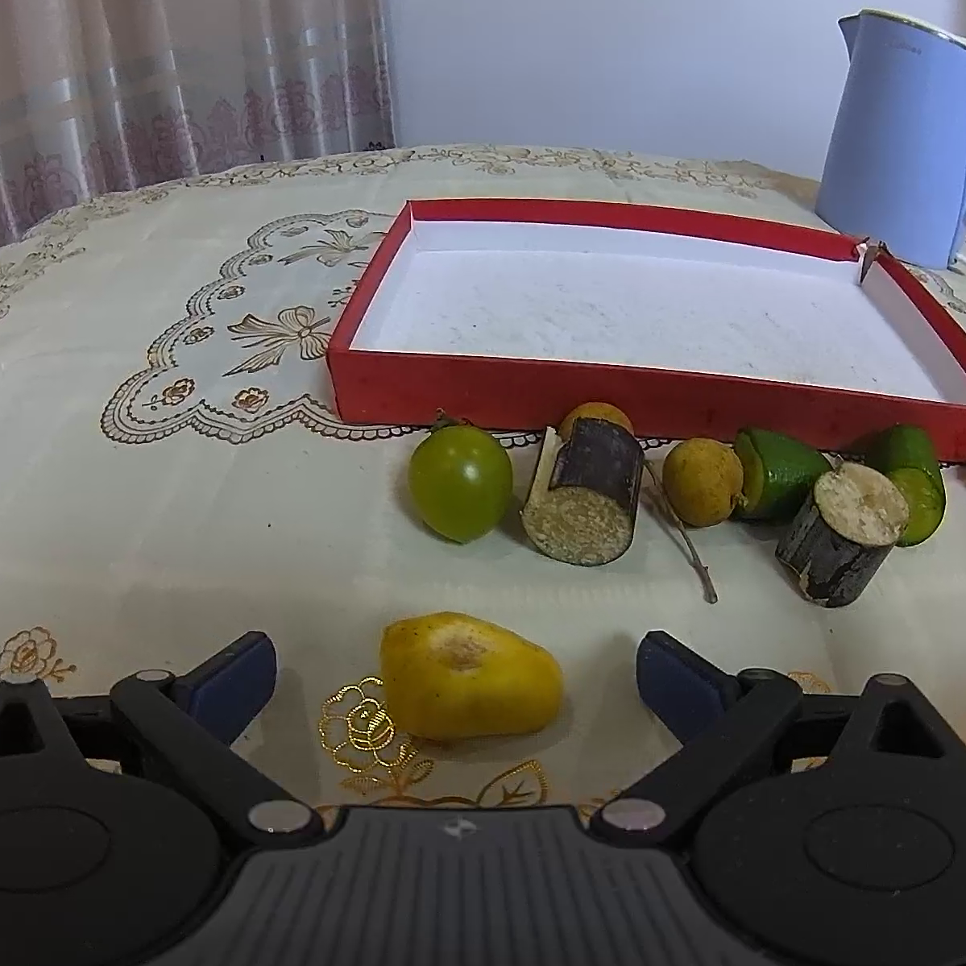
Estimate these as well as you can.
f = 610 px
A puck slides from the embroidered worktop at x=61, y=474 horizontally toward the left border of the image. Will it go over the image's central vertical line?
Answer: No
If the gripper were lined up over the embroidered worktop at x=61, y=474 but meant to reach the glossy green tomato at x=460, y=483, which way should it shift in the image, left or right?
Answer: Right
